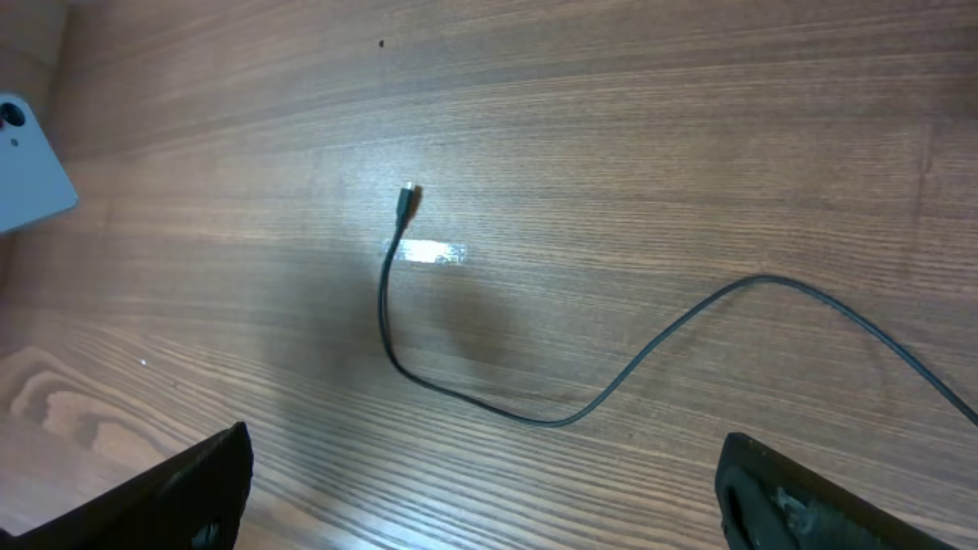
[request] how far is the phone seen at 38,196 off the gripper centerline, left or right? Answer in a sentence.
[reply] Centering the tool tip on the phone seen at 38,196 calls for a sideways translation of 0.260 m to the left.
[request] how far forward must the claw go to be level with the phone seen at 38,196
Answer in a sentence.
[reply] Measured along the approach axis, the fingertips are short of the phone seen at 38,196 by 0.205 m.
